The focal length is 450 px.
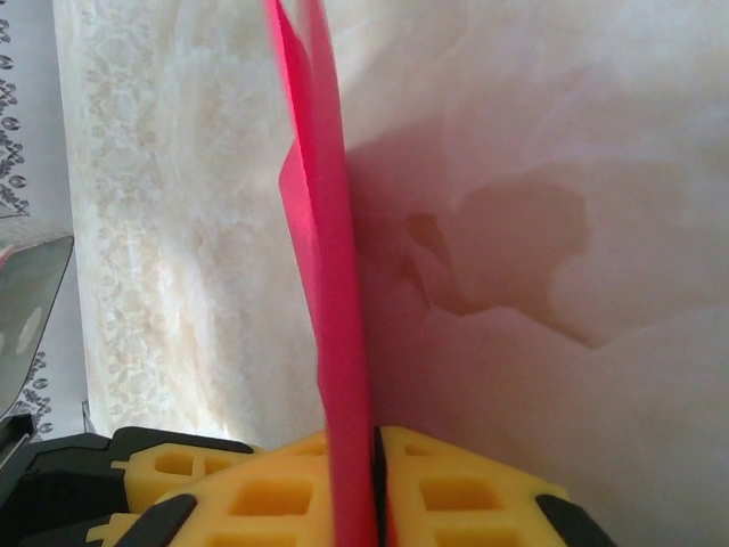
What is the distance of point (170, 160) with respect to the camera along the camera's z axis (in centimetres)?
21.5

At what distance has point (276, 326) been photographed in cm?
15.1

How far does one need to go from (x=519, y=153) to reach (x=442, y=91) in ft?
0.073

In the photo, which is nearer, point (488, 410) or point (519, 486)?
point (519, 486)

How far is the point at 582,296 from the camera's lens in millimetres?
72

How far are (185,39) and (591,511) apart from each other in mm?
211

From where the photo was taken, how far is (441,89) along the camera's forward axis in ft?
0.291

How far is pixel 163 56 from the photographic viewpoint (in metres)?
0.208

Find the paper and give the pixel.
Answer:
(330, 285)

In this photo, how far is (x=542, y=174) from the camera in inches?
2.94

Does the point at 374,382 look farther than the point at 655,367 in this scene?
Yes

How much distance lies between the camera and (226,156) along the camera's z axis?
0.548 feet

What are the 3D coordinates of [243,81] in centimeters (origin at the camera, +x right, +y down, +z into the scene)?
(-4.1, -6.7, 15.1)

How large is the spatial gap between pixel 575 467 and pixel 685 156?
0.169ft

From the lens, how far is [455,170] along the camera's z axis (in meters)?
0.088

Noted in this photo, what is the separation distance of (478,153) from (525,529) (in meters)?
0.062

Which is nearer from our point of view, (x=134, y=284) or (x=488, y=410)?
(x=488, y=410)

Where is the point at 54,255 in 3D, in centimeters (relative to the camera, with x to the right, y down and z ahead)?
(-7.1, -0.5, 10.1)
